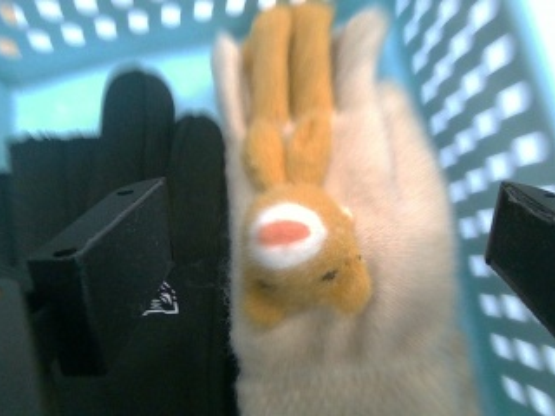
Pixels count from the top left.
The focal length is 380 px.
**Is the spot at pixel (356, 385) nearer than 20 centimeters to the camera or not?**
Yes.

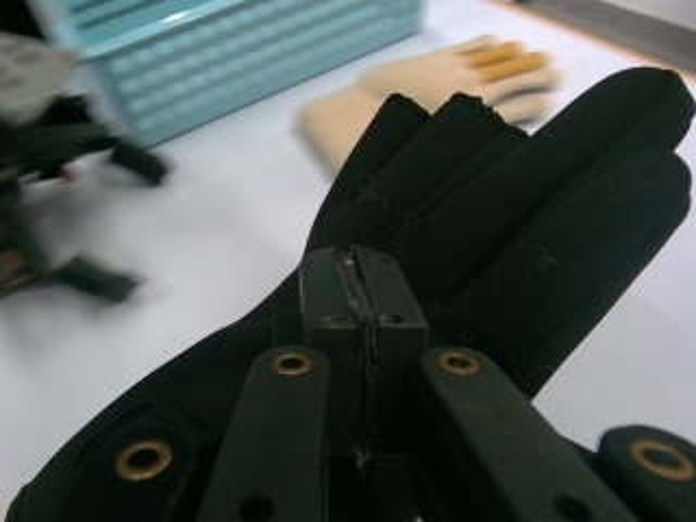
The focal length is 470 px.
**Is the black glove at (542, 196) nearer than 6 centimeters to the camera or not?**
No.

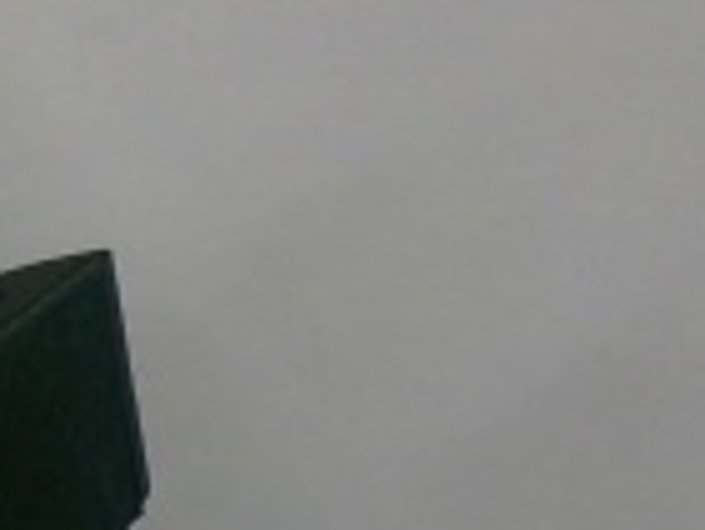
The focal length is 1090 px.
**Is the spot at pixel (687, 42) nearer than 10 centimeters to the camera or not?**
No.

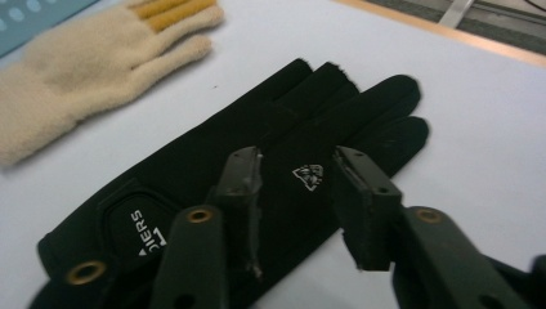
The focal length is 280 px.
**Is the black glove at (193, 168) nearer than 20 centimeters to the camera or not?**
Yes.

